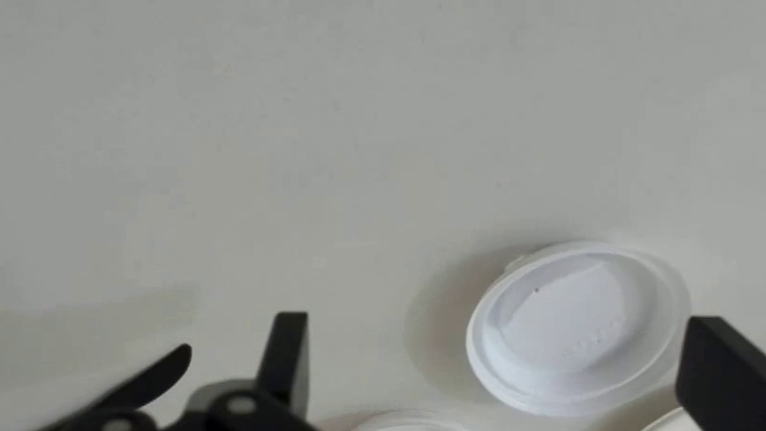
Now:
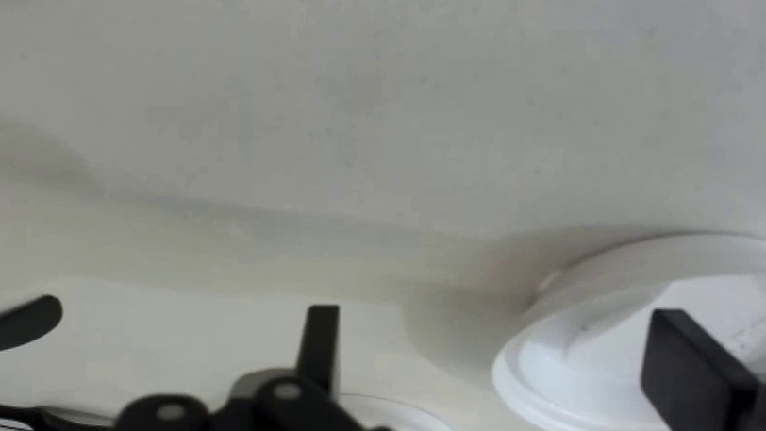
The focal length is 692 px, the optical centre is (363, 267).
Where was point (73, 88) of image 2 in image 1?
[241, 169]
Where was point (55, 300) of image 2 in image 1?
[187, 347]
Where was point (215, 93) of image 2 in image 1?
[322, 161]
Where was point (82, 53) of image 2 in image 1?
[252, 146]
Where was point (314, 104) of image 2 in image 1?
[377, 160]
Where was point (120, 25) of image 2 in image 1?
[276, 127]
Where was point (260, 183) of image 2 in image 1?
[343, 220]
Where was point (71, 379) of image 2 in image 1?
out of view
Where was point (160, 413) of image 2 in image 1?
on the gripper
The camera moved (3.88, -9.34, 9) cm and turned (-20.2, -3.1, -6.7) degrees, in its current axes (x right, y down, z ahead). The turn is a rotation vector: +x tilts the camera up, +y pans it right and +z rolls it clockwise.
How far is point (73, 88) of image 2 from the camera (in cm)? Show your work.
Match in image 1: (241, 169)
Lens distortion: small
Without the rotation = (241, 169) rotated by (20.2, 3.1, 6.7) degrees = (296, -116)
Shift in x = 296 - 73 = 223 px
Pixels from centre = 296 - 363 = -67 px
Depth = (focal length × move right - pixels from centre × move ahead) / shift = (692 × 3.88 - (-67) × 9) / 223 = (2684.96 - (-603)) / 223 = 3287.96 / 223 = 14.7 cm
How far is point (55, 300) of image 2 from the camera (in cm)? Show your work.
Match in image 1: (187, 347)
Lens distortion: small
Without the rotation = (187, 347) rotated by (20.2, 3.1, 6.7) degrees = (229, 81)
Shift in y = 81 - 300 = -219 px
Pixels from centre = 81 - 267 = -186 px
Depth = (focal length × move down - pixels from centre × move ahead) / shift = (692 × (-9.34) - (-186) × 9) / (-219) = (-6463.28 - (-1674)) / (-219) = -4789.28 / (-219) = 21.9 cm
